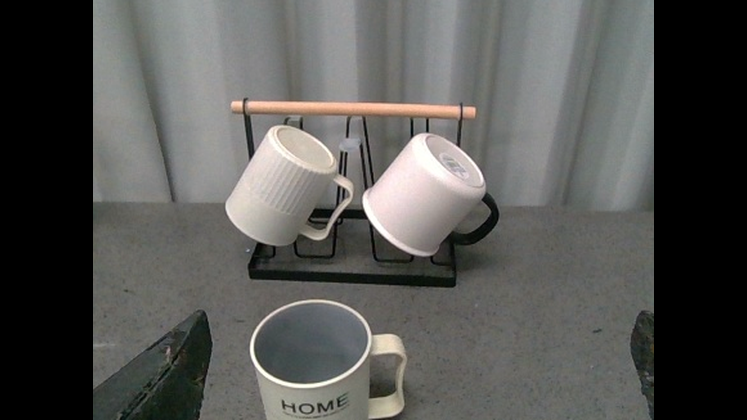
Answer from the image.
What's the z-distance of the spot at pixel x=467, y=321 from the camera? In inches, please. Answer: 19.7 inches
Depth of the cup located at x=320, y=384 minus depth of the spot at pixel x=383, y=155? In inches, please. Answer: -11.2 inches
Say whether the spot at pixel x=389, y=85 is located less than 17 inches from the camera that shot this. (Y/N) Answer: N
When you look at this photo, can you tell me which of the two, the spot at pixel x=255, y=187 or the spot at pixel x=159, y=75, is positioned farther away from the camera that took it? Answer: The spot at pixel x=159, y=75
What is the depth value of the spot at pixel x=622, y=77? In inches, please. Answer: 25.0 inches
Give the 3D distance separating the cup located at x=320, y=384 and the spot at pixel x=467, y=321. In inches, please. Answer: 8.6 inches
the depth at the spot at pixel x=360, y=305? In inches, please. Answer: 20.6 inches
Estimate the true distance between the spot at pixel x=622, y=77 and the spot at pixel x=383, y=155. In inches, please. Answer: 12.4 inches
